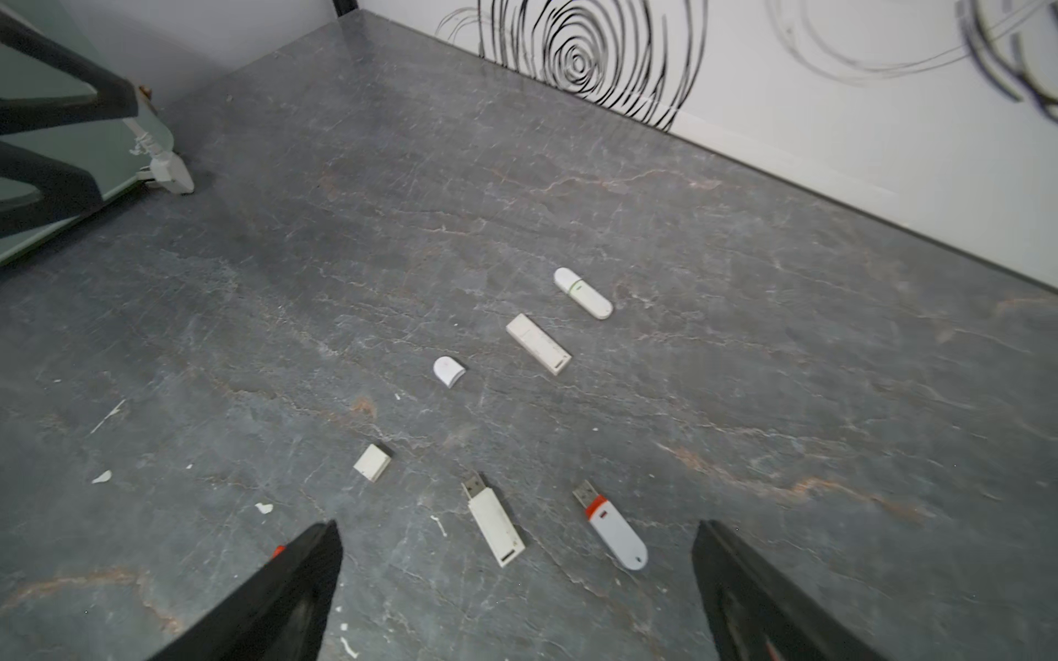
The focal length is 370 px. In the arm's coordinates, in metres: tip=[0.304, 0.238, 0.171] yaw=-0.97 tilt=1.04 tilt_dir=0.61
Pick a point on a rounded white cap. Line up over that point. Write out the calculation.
Rounded white cap: pixel (567, 278)
Spot straight below the gripper: (524, 568)
Error right in the picture: about 0.039 m
Error up in the picture: about 0.205 m
Picture right, in the arm's axes = (cos(yaw), sin(yaw)) = (cos(-0.97), sin(-0.97)) = (0.565, -0.825)
Picture up, in the arm's axes = (-sin(yaw), cos(yaw)) = (0.825, 0.565)
Move = error right * picture right + error up * picture up = 0.039 * (0.565, -0.825) + 0.205 * (0.825, 0.565) = (0.191, 0.084) m
Target = tip + move = (0.304, 0.238) + (0.191, 0.084) = (0.495, 0.322) m
Length of the move = sqrt(0.191^2 + 0.084^2) = 0.209 m
Already lined up (within 0.02 m)? 0.209 >= 0.02, so no
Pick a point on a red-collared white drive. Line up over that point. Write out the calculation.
Red-collared white drive: pixel (608, 521)
Spot straight below the gripper: (524, 568)
Error right in the picture: about 0.054 m
Error up in the picture: about 0.024 m
Picture right, in the arm's axes = (cos(yaw), sin(yaw)) = (cos(-0.97), sin(-0.97)) = (0.565, -0.825)
Picture up, in the arm's axes = (-sin(yaw), cos(yaw)) = (0.825, 0.565)
Move = error right * picture right + error up * picture up = 0.054 * (0.565, -0.825) + 0.024 * (0.825, 0.565) = (0.050, -0.031) m
Target = tip + move = (0.304, 0.238) + (0.050, -0.031) = (0.354, 0.207) m
Length of the move = sqrt(0.050^2 + (-0.031)^2) = 0.059 m
Already lined up (within 0.02 m)? 0.059 >= 0.02, so no
